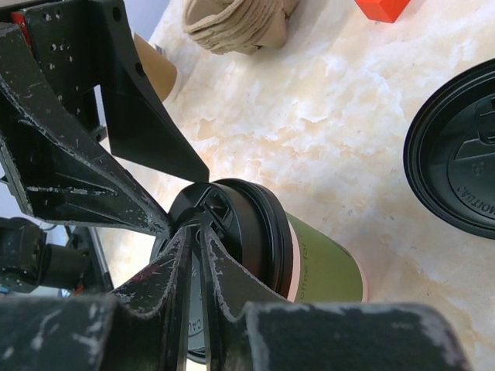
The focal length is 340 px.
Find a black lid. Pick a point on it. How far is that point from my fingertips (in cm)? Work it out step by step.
Where the fingertips would meet: at (197, 234), depth ≈ 14.9 cm
Black lid: at (469, 148), depth ≈ 18.0 cm
Ahead = object depth − fingertip depth = 18.0 − 14.9 = 3.1 cm
Right of the fingertips ≈ 14.7 cm
Down from the fingertips ≈ -4.2 cm
Distance = √(ahead² + right² + down²) = √(3.1² + 14.7² + (-4.2)²) = 15.6 cm
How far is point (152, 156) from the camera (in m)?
0.22
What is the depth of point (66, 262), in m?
0.48
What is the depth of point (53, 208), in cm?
18.7
